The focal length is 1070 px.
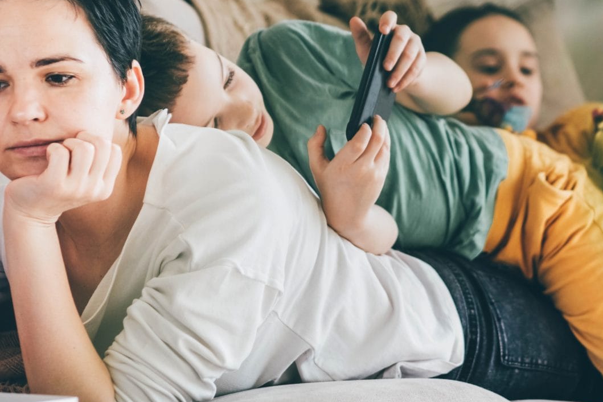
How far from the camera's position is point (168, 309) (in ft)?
3.49

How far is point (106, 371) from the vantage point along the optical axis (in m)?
1.06

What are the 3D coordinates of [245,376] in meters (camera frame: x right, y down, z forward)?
(-0.06, 0.20, 1.22)

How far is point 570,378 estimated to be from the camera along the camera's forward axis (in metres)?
1.37

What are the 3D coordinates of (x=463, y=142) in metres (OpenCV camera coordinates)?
(0.22, -0.08, 1.44)

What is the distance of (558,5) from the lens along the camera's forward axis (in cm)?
24

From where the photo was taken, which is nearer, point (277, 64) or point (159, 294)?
point (159, 294)

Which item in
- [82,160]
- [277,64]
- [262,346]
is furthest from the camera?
[277,64]

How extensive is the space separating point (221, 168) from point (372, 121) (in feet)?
0.60

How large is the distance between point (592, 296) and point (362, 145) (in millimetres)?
367

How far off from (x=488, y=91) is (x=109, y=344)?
3.02 ft

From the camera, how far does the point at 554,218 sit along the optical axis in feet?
4.58

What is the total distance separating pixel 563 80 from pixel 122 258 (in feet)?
4.03

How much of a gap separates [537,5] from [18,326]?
52.8 inches

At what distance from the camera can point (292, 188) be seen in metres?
1.23

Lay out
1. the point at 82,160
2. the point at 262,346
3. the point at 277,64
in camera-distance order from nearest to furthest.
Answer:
the point at 82,160
the point at 262,346
the point at 277,64

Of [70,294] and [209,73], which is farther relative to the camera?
[209,73]

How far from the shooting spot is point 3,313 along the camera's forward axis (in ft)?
4.43

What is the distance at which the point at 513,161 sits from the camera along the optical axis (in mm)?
1469

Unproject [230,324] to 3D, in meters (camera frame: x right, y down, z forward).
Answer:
(-0.07, 0.12, 1.08)

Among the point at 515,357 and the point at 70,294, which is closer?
the point at 70,294

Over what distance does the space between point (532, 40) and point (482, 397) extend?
0.96 meters

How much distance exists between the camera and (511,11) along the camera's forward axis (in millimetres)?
1981
